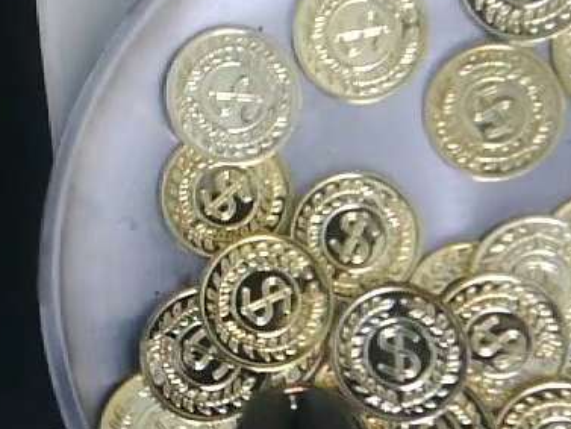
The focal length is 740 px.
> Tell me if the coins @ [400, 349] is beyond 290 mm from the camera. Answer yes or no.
No.
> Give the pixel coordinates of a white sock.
I don't see the white sock anywhere in the frame.
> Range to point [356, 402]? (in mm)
188 mm.
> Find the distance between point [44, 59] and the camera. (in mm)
200 mm.
